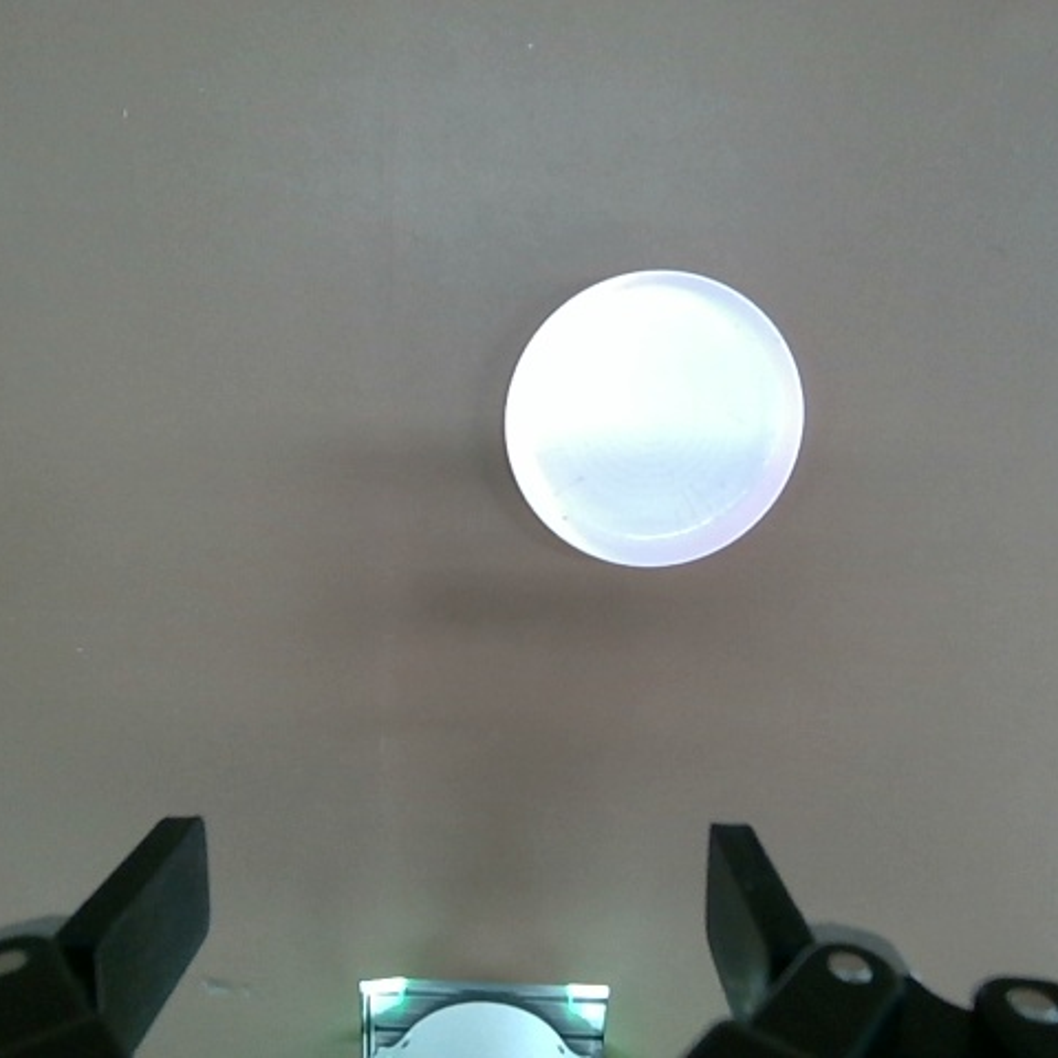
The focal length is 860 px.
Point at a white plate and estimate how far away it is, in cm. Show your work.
Position in the image: (655, 402)
Edge pixels: (505, 418), (803, 418)
Apparent size = 803 − 505 = 298 px
Actual size ≈ 18.6 cm
Distance from the camera = focal length × actual size / apparent size = 860 × 18.6 / 298 = 53.7 cm
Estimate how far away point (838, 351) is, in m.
0.535
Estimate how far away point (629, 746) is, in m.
0.612
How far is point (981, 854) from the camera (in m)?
0.637
